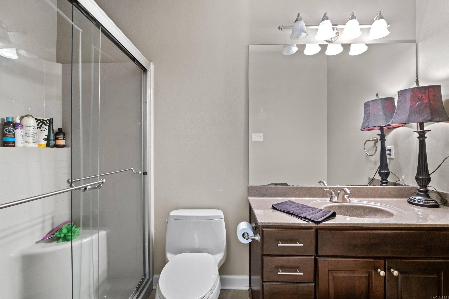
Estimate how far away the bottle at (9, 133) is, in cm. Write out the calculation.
Endpoints: (8, 117), (8, 146)
Actual size ≈ 18.9 cm
Size in pixels = 146 - 117 = 29 px
Focal length ≈ 190 px
Distance = focal length × actual size / size in pixels = 190 × 18.9 / 29 = 123.8 cm
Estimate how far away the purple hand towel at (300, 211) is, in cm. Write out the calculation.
Endpoints: (272, 204), (331, 218)
Actual size ≈ 41.3 cm
Size in pixels = √((331 - 272)² + (218 - 204)²) = 61 px
Distance = focal length × actual size / size in pixels = 190 × 41.3 / 61 = 128.6 cm
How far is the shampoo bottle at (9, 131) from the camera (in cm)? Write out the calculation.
Endpoints: (8, 117), (8, 146)
Actual size ≈ 18.9 cm
Size in pixels = 146 - 117 = 29 px
Distance = focal length × actual size / size in pixels = 190 × 18.9 / 29 = 123.8 cm
